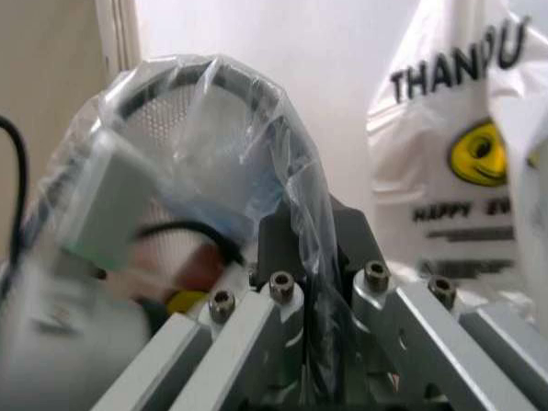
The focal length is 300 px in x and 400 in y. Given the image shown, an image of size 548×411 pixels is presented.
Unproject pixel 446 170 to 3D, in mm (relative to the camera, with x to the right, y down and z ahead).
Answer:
(224, -34, 387)

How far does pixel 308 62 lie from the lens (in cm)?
51.1

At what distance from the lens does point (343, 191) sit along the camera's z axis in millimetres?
503

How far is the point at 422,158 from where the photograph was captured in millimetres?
402

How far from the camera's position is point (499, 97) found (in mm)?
284

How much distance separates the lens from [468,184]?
0.375m

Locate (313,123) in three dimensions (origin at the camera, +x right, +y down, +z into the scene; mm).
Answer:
(69, -107, 521)

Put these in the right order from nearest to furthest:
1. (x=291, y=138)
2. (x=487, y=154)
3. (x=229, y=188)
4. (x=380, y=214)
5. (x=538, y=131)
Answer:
(x=291, y=138) < (x=229, y=188) < (x=538, y=131) < (x=487, y=154) < (x=380, y=214)

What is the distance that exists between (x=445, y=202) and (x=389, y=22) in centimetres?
20.4

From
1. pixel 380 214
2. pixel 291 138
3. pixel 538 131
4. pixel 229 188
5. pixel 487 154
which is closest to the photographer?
pixel 291 138

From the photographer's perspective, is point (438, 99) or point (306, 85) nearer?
point (438, 99)

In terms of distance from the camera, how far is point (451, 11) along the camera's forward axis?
361 millimetres

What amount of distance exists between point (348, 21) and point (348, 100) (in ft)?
0.292

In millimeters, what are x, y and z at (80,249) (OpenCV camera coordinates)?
(-84, 14, 128)

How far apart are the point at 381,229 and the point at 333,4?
275 mm

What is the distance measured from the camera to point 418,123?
395 mm

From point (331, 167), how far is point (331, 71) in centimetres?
11.9

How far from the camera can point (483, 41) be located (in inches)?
13.74

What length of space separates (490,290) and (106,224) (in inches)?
17.57

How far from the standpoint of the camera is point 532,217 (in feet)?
0.897

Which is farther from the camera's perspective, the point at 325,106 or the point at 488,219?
the point at 325,106

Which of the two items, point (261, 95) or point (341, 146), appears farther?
point (341, 146)

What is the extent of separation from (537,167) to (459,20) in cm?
15.7
